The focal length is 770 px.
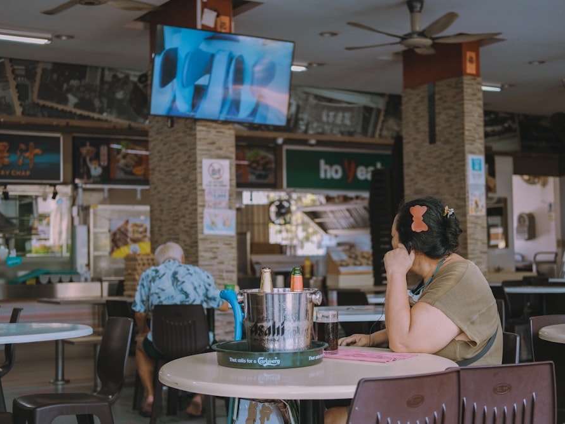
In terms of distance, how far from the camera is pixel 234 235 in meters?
7.81

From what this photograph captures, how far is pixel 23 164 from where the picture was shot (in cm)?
999

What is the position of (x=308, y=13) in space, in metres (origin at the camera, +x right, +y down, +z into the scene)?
(0.28, -2.12, 8.23)

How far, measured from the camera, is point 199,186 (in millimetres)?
7602

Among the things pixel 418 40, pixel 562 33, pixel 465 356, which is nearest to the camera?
pixel 465 356

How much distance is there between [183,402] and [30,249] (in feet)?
16.8

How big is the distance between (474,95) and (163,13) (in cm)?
385

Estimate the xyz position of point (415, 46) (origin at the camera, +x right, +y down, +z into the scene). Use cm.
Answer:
(137, -171, 790)

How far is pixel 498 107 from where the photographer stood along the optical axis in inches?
530

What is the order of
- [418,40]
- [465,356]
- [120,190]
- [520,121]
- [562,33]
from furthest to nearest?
1. [520,121]
2. [120,190]
3. [562,33]
4. [418,40]
5. [465,356]

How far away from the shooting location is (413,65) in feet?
32.4

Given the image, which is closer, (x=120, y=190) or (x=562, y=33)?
(x=562, y=33)

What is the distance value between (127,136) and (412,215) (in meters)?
8.36

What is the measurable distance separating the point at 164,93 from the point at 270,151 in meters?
4.95

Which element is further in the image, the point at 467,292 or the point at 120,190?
the point at 120,190

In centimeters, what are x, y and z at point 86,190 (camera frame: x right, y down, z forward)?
(-275, -30, 1087)

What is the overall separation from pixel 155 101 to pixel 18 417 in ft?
13.6

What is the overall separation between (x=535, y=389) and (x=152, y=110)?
549 centimetres

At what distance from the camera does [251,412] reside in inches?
90.8

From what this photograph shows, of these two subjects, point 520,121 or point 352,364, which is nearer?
point 352,364

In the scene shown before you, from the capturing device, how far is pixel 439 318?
2575mm

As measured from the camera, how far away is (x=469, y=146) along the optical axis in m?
9.21

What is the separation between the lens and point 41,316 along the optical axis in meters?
9.07
